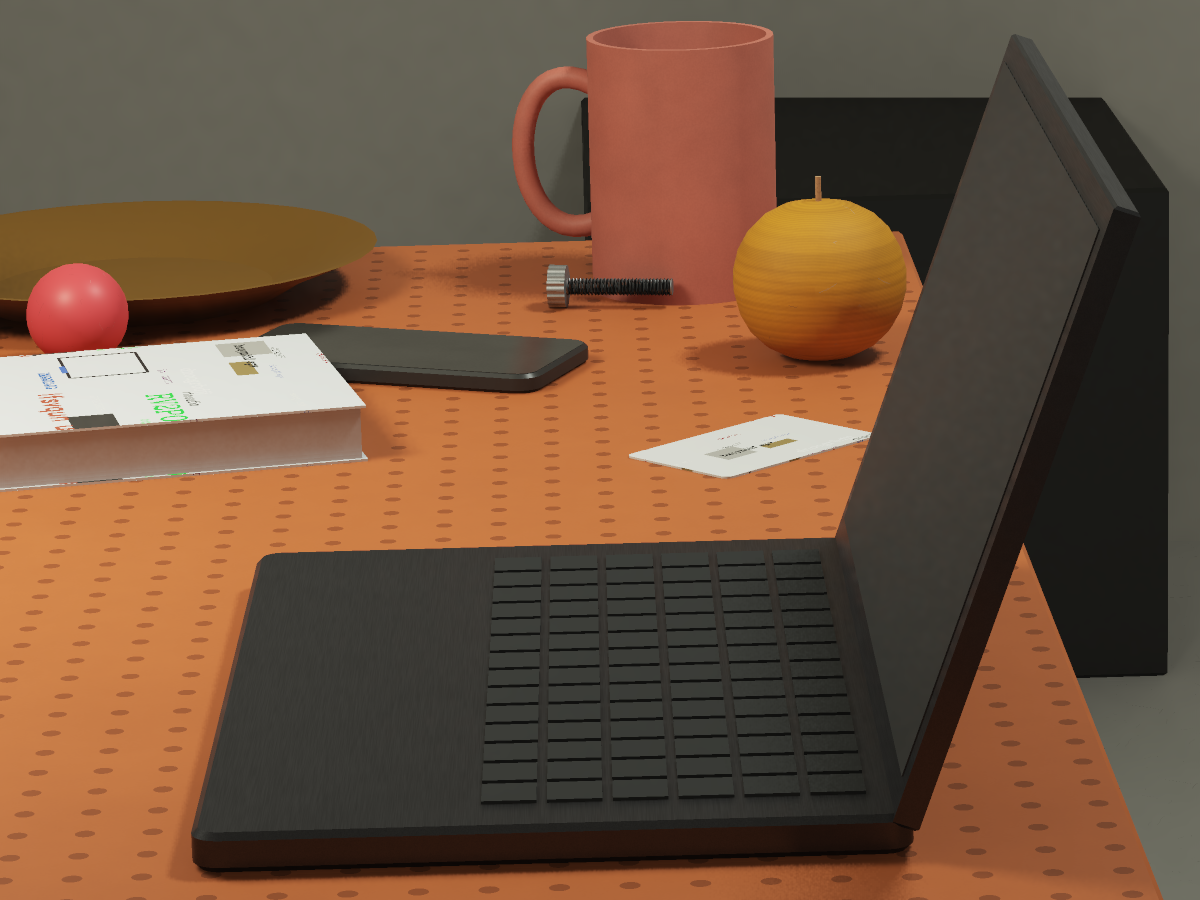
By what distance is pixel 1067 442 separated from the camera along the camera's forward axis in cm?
449.0

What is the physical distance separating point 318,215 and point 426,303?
11.8 cm

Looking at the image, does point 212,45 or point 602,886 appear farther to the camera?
point 212,45

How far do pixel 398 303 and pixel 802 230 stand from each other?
0.779 feet

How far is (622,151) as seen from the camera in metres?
2.03

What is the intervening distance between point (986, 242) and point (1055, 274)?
14.7 centimetres

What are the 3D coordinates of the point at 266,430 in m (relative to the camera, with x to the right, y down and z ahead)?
(-0.127, -0.007, 1.766)

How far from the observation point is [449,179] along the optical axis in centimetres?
505.8

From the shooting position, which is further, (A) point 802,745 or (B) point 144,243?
(B) point 144,243

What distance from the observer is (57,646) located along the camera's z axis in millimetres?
1544

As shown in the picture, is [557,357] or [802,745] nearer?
[802,745]

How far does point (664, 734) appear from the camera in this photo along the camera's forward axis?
139.3 cm

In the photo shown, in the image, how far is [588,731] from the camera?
1394mm

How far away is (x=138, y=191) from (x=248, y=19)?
0.765 feet

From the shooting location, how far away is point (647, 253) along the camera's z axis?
2.03m

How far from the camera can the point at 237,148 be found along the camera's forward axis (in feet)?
16.68

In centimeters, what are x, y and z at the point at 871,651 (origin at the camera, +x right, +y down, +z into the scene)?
(8.5, 6.3, 144.8)
